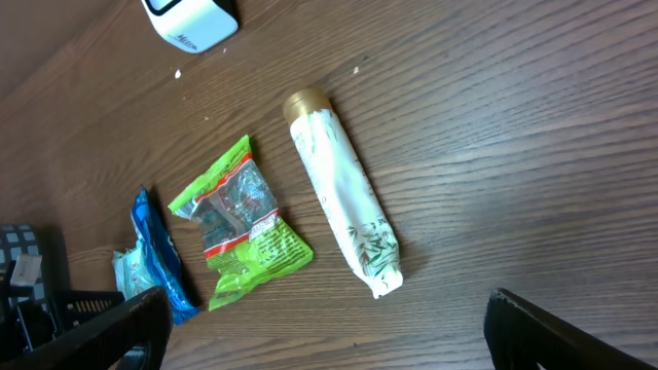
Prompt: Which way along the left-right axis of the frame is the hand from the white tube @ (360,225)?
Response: left

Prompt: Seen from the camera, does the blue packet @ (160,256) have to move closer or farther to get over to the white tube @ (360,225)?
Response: closer

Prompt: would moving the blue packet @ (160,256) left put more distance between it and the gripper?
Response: Yes.

